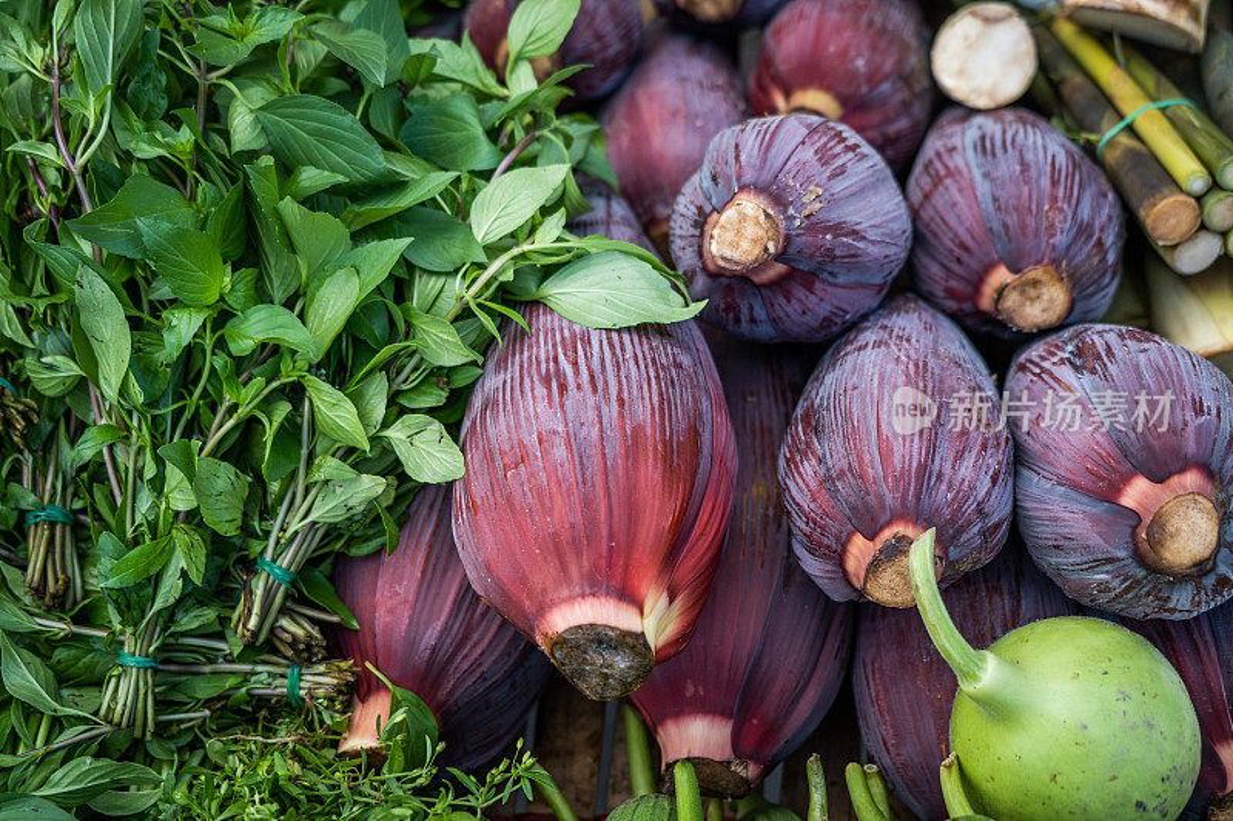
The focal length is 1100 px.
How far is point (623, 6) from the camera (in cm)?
57.2
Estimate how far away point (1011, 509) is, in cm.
44.4
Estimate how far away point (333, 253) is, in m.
0.436
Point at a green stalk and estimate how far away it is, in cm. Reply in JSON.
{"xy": [1133, 103], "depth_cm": 51.9}
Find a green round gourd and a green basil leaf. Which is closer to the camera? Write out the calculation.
Green round gourd: pixel (1065, 717), depth ≈ 36.6 cm
Green basil leaf: pixel (614, 293), depth ≈ 44.0 cm
Compare the depths: 36.6 < 44.0
Answer: green round gourd
